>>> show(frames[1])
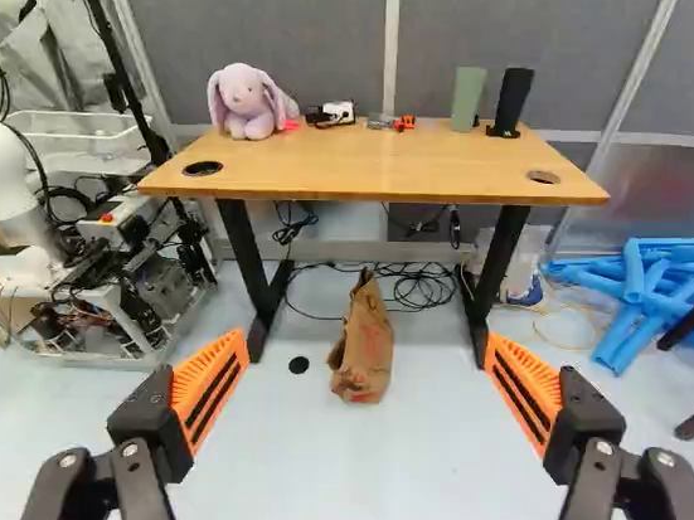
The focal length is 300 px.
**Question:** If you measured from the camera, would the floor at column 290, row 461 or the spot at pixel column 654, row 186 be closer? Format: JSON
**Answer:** {"estimate": "floor at column 290, row 461"}

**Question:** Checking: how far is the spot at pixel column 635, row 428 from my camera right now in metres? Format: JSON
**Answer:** {"estimate_m": 0.873}

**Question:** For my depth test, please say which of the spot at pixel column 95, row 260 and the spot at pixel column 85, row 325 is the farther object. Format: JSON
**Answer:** {"estimate": "spot at pixel column 85, row 325"}

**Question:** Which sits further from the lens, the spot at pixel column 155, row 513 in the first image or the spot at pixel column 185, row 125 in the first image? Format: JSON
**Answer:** {"estimate": "spot at pixel column 185, row 125 in the first image"}

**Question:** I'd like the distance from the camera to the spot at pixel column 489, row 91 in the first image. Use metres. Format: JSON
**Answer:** {"estimate_m": 1.077}

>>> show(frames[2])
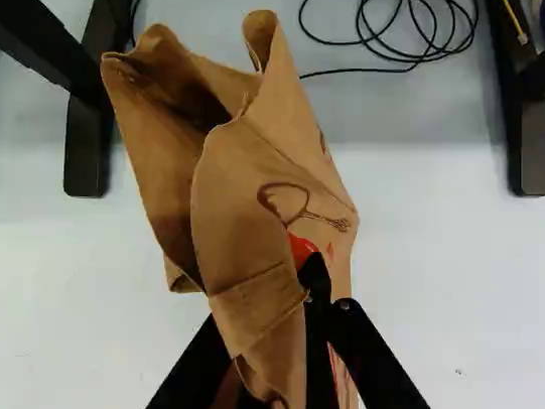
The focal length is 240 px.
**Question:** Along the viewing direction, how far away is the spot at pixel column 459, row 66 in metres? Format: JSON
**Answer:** {"estimate_m": 0.516}

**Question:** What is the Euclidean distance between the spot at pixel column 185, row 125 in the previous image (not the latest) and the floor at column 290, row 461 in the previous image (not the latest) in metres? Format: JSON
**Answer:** {"estimate_m": 1.279}

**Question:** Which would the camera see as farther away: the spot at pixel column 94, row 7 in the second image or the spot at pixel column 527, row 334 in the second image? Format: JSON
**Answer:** {"estimate": "spot at pixel column 94, row 7 in the second image"}

